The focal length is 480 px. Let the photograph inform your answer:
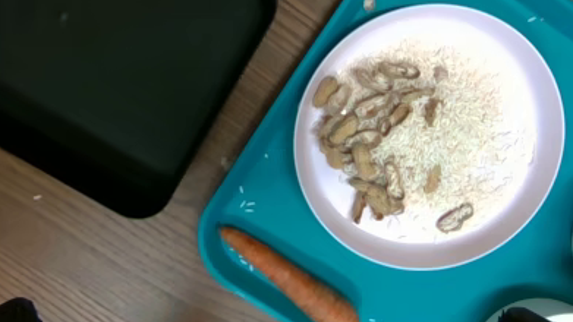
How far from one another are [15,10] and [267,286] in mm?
273

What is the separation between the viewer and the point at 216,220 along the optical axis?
356 mm

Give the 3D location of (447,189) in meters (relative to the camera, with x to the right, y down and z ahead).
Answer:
(0.117, 0.021, 0.351)

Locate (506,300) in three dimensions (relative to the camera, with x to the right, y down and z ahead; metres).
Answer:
(0.173, 0.110, 0.379)

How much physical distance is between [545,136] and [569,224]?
7.7 centimetres

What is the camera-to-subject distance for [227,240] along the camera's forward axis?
352mm

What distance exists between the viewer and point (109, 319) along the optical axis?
37.8cm

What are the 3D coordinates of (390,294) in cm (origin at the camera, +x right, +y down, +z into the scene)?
(8.1, 10.5, 37.6)

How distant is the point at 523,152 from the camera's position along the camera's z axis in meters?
0.350

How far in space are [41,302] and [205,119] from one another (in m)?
0.201

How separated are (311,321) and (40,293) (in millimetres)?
217

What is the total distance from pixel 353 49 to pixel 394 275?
0.579 ft

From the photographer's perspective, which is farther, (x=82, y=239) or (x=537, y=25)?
(x=82, y=239)

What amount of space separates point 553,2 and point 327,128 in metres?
0.174

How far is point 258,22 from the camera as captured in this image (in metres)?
0.332

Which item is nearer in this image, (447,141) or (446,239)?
(447,141)

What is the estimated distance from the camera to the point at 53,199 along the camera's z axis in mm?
357

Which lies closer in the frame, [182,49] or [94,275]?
[182,49]

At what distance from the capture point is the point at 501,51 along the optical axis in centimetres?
33.4

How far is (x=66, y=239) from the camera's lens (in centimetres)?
36.4

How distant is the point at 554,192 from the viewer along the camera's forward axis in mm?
361
